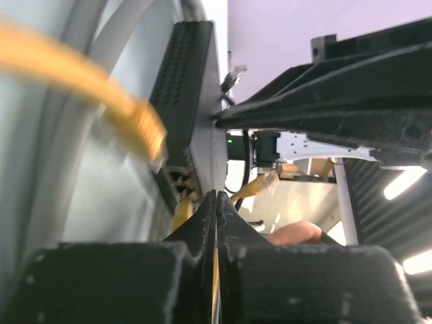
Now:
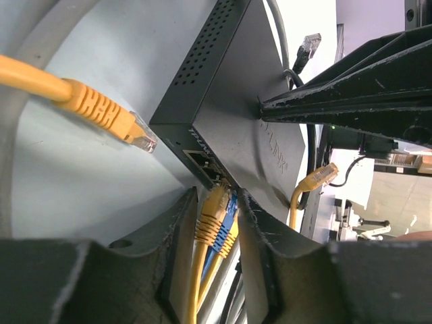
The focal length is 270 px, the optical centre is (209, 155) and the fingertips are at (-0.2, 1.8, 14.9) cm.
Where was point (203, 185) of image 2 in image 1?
[164, 202]
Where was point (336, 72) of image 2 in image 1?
[273, 89]
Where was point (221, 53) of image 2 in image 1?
[197, 78]
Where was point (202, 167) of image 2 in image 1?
[174, 183]
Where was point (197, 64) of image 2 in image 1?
[174, 86]
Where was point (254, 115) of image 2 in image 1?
[210, 128]
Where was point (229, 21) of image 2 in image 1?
[196, 50]
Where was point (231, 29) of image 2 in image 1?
[200, 58]
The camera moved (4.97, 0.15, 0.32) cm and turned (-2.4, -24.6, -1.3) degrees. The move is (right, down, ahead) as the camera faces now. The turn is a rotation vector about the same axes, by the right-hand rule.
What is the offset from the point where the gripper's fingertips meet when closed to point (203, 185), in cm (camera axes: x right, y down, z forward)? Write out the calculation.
In image 1: (164, 202)
Lens distortion: small
With the camera's turn undone = (164, 202) rotated by (2.4, 24.6, 1.3) degrees = (281, 191)
Shift in x = 281 − 203 = 78 px
Pixels from centre = 281 − 209 = 72 px
Depth = (focal length × move right − pixels from centre × move ahead) / shift = (270 × 4.97 − 72 × 0.32) / 78 = (1341.9 − 23.04) / 78 = 1318.86 / 78 = 16.9 cm
Right of the camera = (x − centre x) × depth / focal length = (203 − 209) × 16.9 / 270 = -0.4 cm
Down from the camera = (y − centre y) × depth / focal length = (185 − 155) × 16.9 / 270 = 1.9 cm
Offset = (right, down, depth) − fingertips = (-0.4, 1.9, 16.9) − (-0.2, 1.8, 14.9) = (-0.2, 0.1, 2.0) cm
If I closed now, would that point be between the fingertips? maybe
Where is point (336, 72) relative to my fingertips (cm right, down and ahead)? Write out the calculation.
In image 1: (273, 89)
Lens distortion: small
With the camera's turn undone = (273, 89) rotated by (2.4, 24.6, 1.3) degrees = (424, 63)
Shift in x = 424 − 336 = 88 px
Pixels from centre = 424 − 209 = 215 px
Depth = (focal length × move right − pixels from centre × move ahead) / shift = (270 × 4.97 − 215 × 0.32) / 88 = (1341.9 − 68.8) / 88 = 1273.1 / 88 = 14.5 cm
Right of the camera = (x − centre x) × depth / focal length = (336 − 209) × 14.5 / 270 = 6.8 cm
Down from the camera = (y − centre y) × depth / focal length = (72 − 155) × 14.5 / 270 = -4.5 cm
Offset = (right, down, depth) − fingertips = (6.8, -4.5, 14.5) − (-0.2, 1.8, 14.9) = (7.0, -6.3, -0.4) cm
If I closed now, would that point be between the fingertips? no
